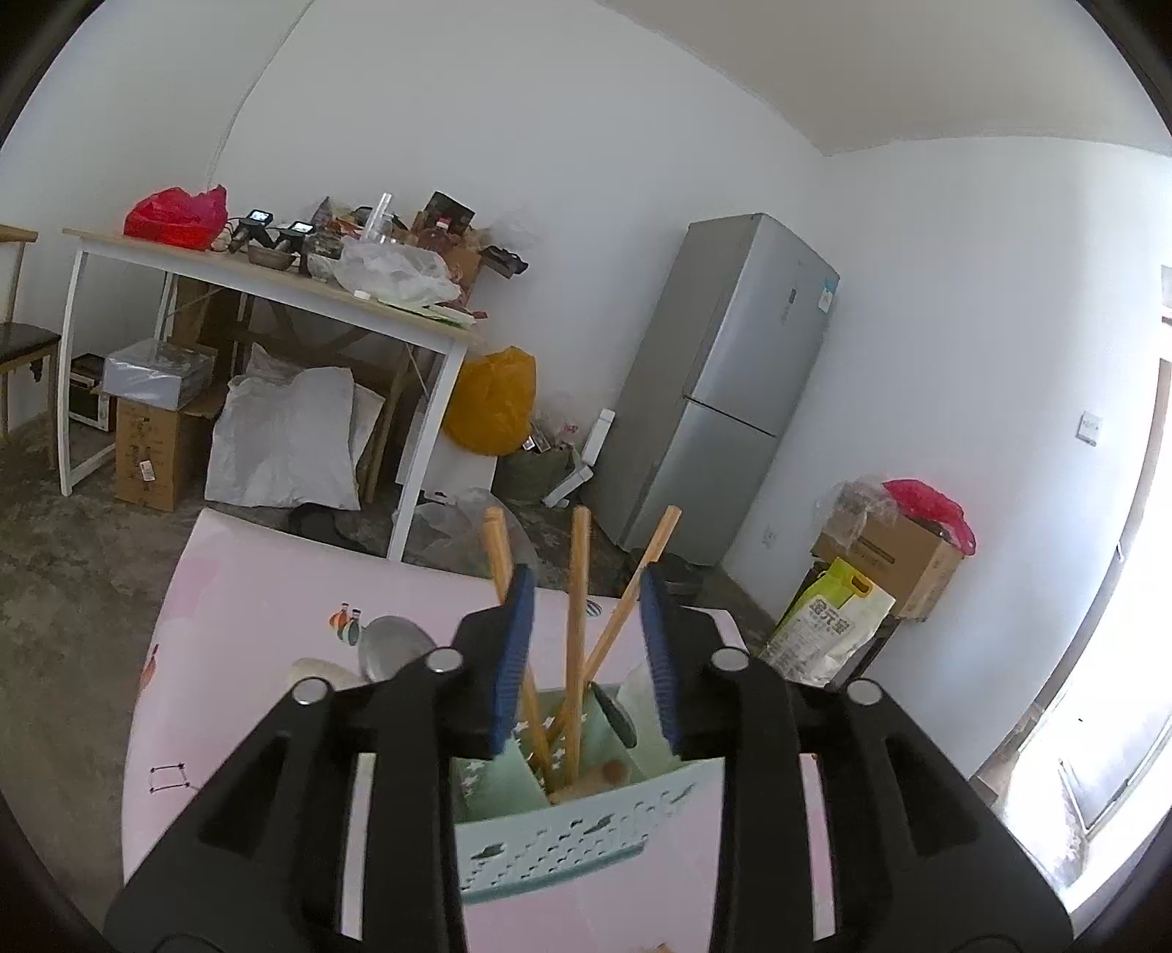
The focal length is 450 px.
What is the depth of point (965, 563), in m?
1.147
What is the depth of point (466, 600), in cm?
47.7
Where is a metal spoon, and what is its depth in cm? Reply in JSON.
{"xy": [396, 646], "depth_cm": 19.8}
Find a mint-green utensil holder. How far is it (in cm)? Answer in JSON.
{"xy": [557, 829], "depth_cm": 14.7}
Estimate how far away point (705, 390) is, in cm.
181.4
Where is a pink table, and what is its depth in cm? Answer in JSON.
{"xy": [242, 587], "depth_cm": 31.9}
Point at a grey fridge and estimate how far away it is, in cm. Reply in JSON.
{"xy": [726, 382], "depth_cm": 183.5}
